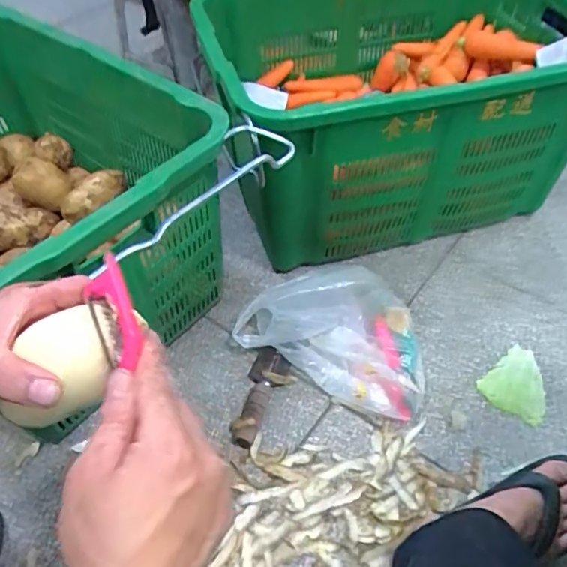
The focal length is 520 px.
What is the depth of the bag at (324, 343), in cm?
88.2
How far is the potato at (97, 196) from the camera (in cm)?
89.8
